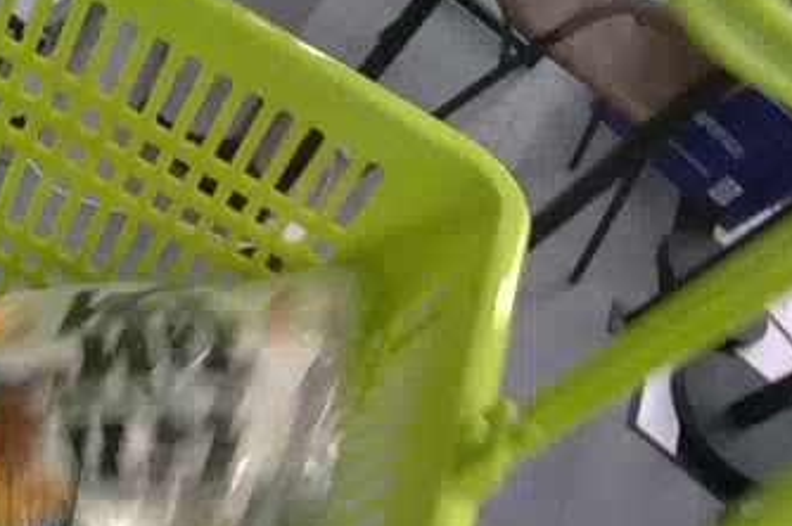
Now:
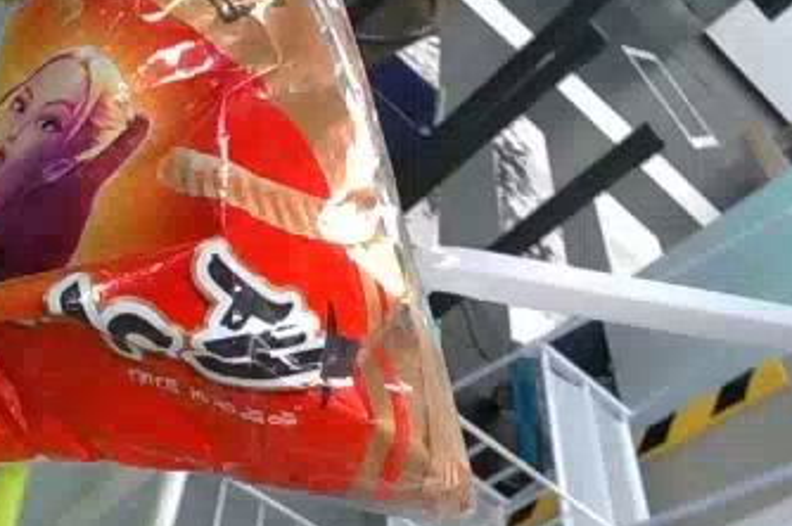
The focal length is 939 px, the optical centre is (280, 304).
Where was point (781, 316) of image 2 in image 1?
out of view
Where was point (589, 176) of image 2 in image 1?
out of view
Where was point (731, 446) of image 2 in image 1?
out of view
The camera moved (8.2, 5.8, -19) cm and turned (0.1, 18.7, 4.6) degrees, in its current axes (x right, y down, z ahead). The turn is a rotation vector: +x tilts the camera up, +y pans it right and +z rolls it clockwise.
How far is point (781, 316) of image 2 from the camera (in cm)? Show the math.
Same point in image 1: out of view, so can't triangulate
Depth by eye ~ 38.6 cm
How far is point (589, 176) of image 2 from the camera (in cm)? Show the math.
Same point in image 1: out of view, so can't triangulate
Depth by eye ~ 194.8 cm
